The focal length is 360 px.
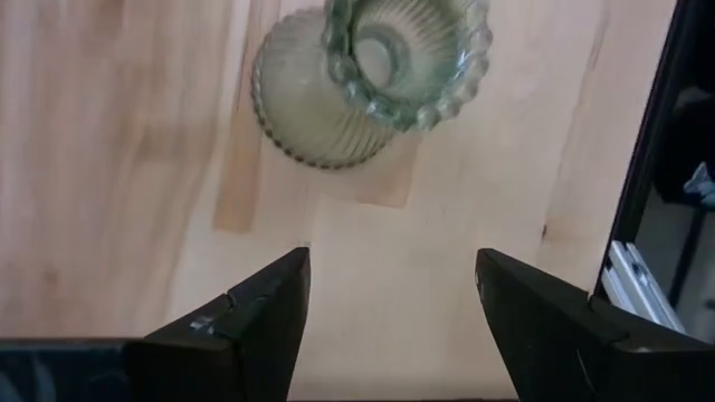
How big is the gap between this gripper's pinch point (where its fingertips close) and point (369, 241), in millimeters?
87

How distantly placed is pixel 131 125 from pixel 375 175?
115 mm

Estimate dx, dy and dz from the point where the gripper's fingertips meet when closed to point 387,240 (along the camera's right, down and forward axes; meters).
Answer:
(0.005, 0.001, 0.090)

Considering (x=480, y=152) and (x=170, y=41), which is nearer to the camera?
(x=170, y=41)

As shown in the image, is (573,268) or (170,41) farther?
(573,268)

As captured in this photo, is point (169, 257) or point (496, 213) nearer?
point (169, 257)

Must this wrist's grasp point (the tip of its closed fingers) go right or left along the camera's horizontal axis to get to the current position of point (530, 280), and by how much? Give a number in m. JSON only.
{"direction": "right", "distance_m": 0.027}

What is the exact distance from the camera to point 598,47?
8.60 inches

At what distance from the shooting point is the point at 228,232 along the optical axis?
17.5 centimetres

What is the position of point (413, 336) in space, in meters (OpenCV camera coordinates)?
(0.032, 0.080, 0.216)

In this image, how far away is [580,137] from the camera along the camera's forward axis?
22.7 cm

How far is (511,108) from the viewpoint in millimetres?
208

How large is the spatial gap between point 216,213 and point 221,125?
4.1cm

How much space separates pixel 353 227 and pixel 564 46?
0.164 metres

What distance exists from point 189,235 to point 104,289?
4.4cm

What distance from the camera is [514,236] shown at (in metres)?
0.225

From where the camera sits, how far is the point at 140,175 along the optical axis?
0.523 feet

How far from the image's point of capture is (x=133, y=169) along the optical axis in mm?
158

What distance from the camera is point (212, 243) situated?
0.174 metres

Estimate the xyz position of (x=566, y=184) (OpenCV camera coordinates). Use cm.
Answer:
(13.3, -1.2, 23.1)

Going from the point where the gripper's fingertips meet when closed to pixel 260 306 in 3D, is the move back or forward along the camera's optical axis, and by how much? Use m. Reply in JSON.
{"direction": "back", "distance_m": 0.041}

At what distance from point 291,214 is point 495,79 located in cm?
13.5

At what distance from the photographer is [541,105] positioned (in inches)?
8.42

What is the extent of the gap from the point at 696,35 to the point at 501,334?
0.886 feet

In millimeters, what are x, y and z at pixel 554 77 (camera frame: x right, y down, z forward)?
(115, -75, 213)
